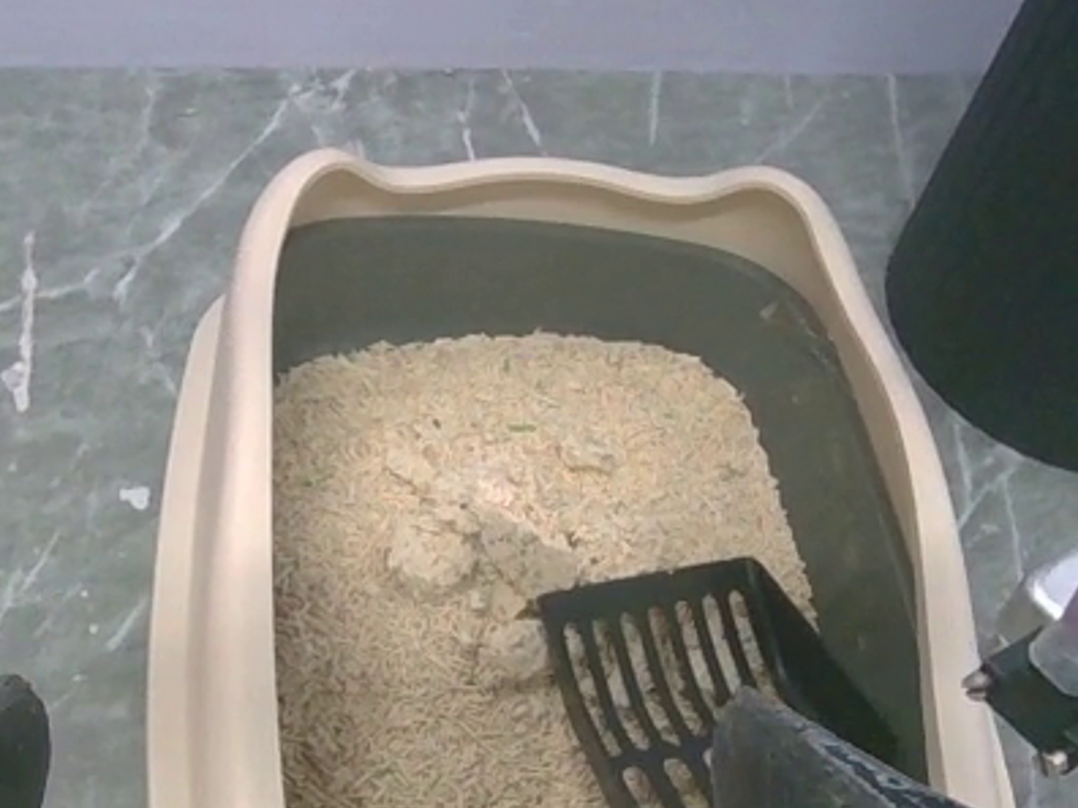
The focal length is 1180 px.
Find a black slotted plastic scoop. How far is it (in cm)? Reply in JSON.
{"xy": [657, 686], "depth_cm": 43.2}
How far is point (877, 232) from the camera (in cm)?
63.0
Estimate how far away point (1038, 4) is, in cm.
47.2
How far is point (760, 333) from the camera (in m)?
0.52
